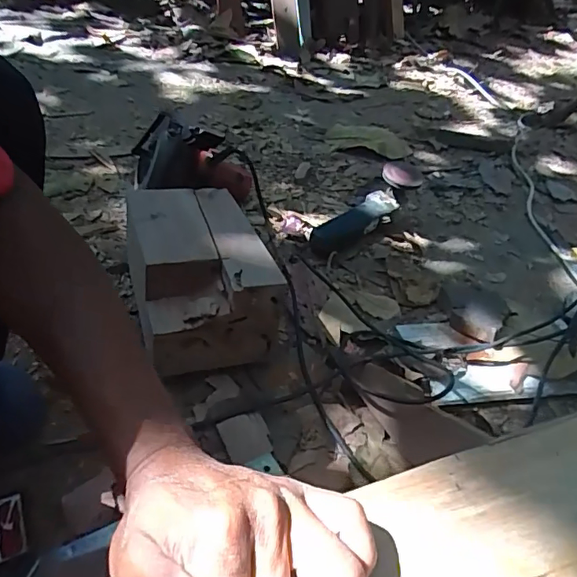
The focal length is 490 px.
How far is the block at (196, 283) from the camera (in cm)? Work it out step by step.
Edge pixels: (206, 188), (206, 371)
Real size: about 27.7 cm
Size in pixels = 371 - 188 = 183 px
Distance = focal length * real size / size in pixels = 490 * 27.7 / 183 = 74.2 cm
